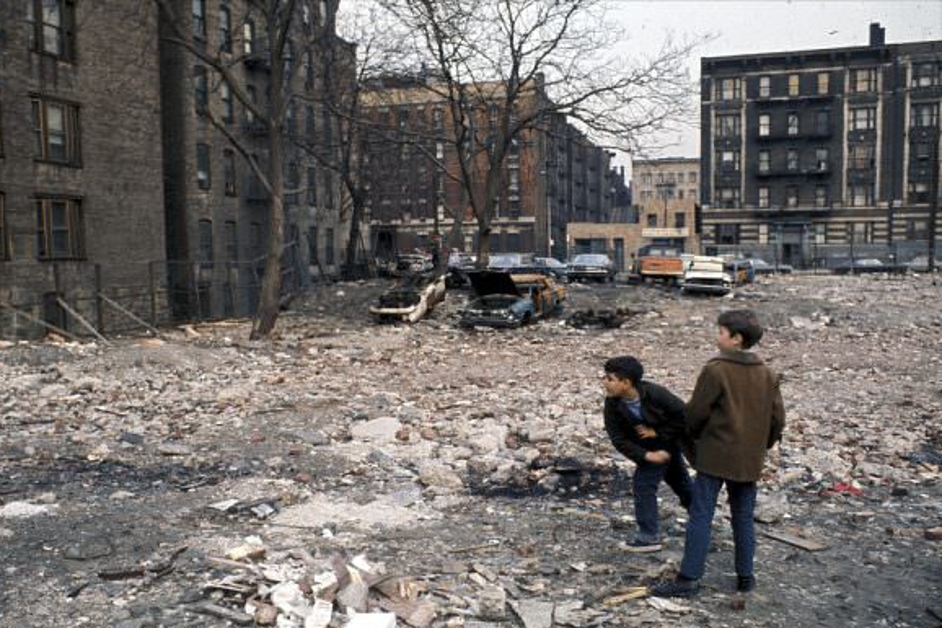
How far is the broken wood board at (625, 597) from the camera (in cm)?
521.5
